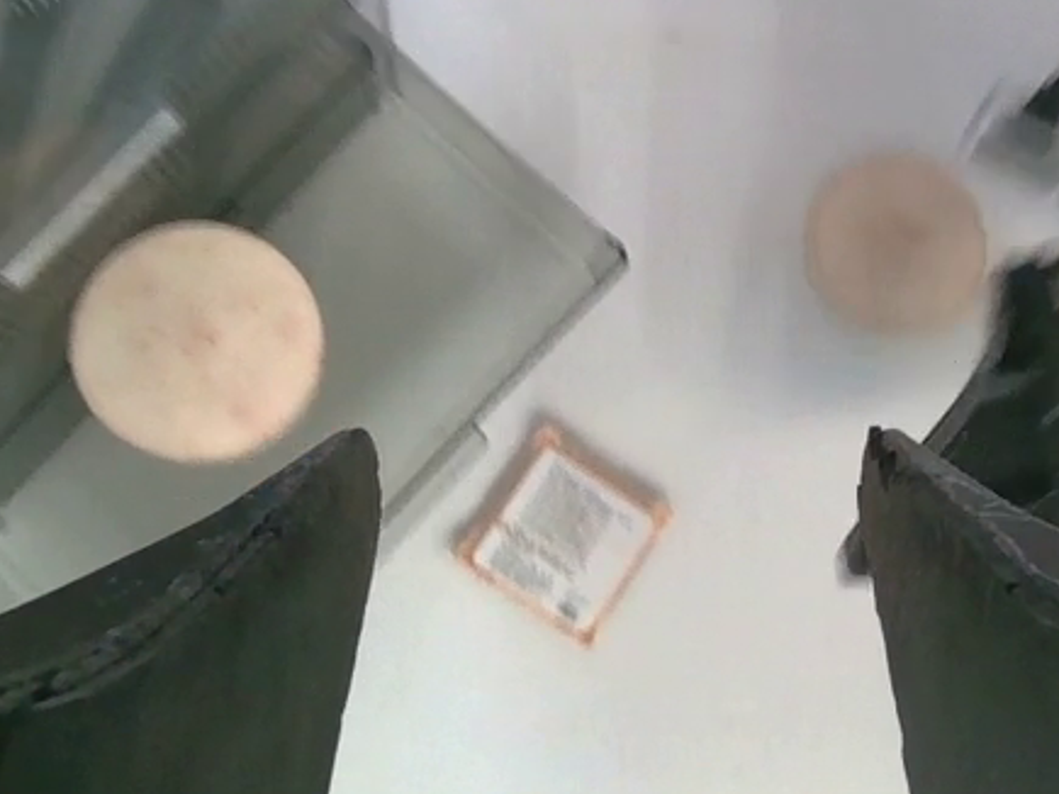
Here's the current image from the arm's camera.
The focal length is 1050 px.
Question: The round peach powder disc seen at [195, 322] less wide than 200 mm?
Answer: yep

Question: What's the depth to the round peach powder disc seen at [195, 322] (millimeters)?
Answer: 387

